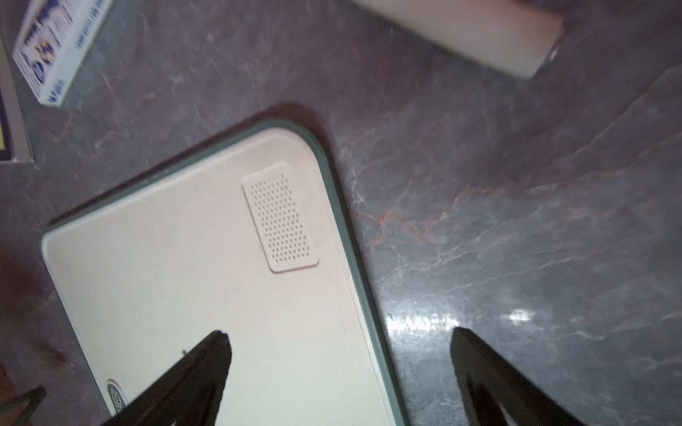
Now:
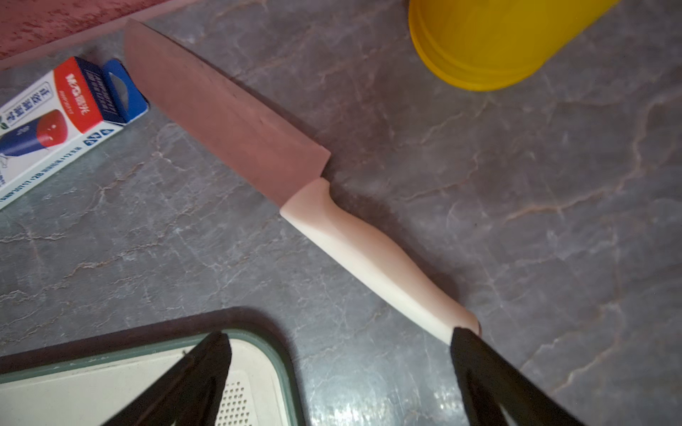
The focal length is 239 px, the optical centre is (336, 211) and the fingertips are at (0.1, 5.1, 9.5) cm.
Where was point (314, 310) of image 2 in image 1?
[349, 91]
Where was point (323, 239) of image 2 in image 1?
out of view
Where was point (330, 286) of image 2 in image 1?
[364, 58]
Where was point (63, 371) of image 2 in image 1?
[151, 183]
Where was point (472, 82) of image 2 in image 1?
out of view
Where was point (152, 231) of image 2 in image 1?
[190, 46]
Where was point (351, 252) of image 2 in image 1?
out of view
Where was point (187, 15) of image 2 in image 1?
out of view
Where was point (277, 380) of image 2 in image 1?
[320, 176]
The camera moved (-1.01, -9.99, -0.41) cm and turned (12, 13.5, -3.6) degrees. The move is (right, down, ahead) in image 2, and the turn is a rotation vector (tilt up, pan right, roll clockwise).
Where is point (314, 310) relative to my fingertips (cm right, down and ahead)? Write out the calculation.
Same point in image 1: (349, 91)
Lens distortion: small, but non-square pixels can throw off triangulation
Depth ~ 16.1 cm
Right of the camera ~ -1.4 cm
Down from the camera ~ 6.2 cm
From the fingertips = (right, down, depth) - fingertips = (-1.4, 6.2, 16.1) - (0.1, 5.1, 9.5) = (-1.5, 1.1, 6.6) cm
Between the fingers? no
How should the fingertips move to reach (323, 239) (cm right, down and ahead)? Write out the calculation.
Same point in image 1: out of view, so can't triangulate
Depth ~ 14.0 cm
Right of the camera ~ -0.7 cm
Down from the camera ~ 1.5 cm
From the fingertips = (right, down, depth) - fingertips = (-0.7, 1.5, 14.0) - (0.1, 5.1, 9.5) = (-0.8, -3.6, 4.5) cm
Between the fingers? no
